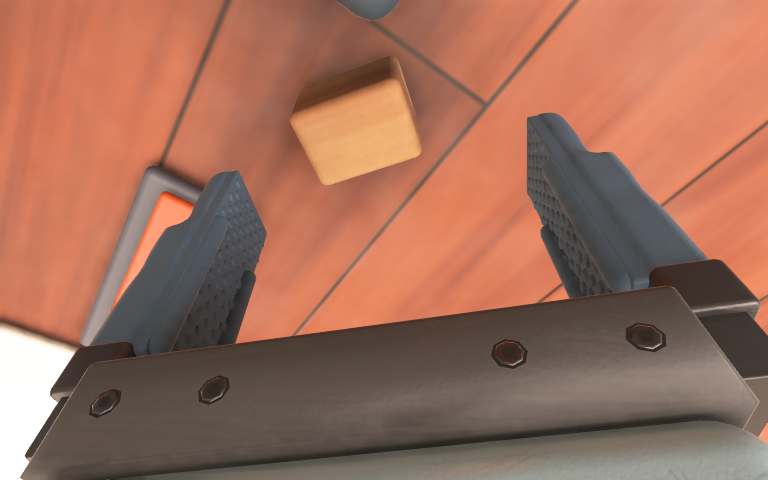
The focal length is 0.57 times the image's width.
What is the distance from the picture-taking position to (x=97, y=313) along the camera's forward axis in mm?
239

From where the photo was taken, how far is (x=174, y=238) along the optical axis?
0.394 ft

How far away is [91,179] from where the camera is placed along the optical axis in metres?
0.197

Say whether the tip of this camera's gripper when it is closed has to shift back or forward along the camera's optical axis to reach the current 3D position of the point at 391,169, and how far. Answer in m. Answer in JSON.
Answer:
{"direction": "forward", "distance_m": 0.042}

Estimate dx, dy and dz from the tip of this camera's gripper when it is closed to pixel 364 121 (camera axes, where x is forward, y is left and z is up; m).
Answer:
(-0.003, 0.007, 0.019)

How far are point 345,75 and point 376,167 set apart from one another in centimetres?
3.6

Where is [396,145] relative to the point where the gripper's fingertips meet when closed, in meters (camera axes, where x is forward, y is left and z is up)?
(0.002, -0.004, 0.012)

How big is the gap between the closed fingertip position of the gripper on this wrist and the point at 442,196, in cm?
5.7

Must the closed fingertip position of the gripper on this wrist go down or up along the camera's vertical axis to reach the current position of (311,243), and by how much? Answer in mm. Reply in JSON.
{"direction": "down", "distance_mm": 22}

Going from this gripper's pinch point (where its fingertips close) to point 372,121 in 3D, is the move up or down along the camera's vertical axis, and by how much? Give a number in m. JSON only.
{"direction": "up", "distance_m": 0.019}

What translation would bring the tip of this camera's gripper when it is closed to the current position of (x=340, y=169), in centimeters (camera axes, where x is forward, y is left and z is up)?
(0.8, 1.6, 0.5)

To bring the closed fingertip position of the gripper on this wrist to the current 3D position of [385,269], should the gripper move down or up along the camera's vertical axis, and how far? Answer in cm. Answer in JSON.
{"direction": "down", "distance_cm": 3.6}

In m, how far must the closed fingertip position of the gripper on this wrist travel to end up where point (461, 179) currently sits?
0.057

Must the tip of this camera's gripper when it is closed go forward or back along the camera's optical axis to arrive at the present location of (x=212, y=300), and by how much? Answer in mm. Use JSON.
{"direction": "back", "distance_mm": 33}

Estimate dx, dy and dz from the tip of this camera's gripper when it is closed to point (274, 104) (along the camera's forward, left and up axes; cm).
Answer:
(2.4, 4.4, 3.3)

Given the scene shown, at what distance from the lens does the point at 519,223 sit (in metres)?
0.212

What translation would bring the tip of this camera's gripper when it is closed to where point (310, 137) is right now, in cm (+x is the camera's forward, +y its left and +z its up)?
(0.1, 2.6, 1.5)

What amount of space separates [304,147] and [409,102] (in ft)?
0.135

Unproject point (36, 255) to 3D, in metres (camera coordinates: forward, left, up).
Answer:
(0.225, 0.177, -0.008)

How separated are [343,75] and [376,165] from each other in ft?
0.118
